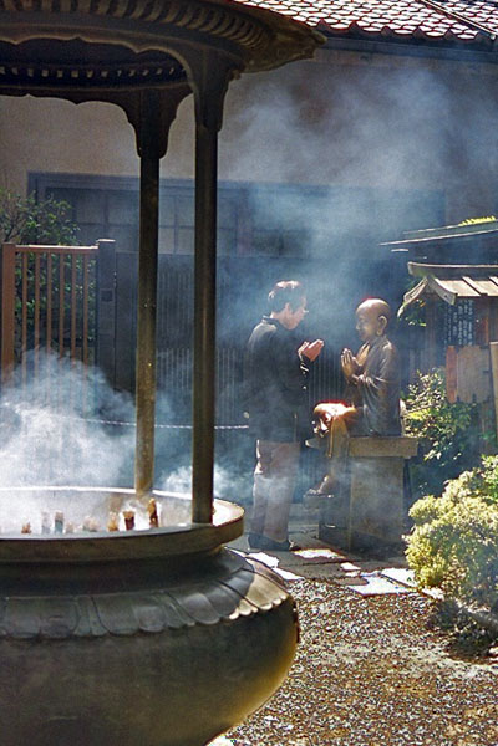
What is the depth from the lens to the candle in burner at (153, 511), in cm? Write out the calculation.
Edge pixels: (151, 498), (154, 528)
True size across the line of sight: about 10.2 cm
Size in pixels = sqrt((154 - 151)^2 + (528 - 498)^2) = 30 px
Focal length: about 1170 px
Distance = focal length * true size / size in pixels = 1170 * 10.2 / 30 = 397.8 cm
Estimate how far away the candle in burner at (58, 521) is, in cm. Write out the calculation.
Edge pixels: (59, 511), (59, 534)
True size across the line of sight: about 8.0 cm
Size in pixels = 534 - 511 = 23 px
Distance = focal length * true size / size in pixels = 1170 * 8.0 / 23 = 407.0 cm
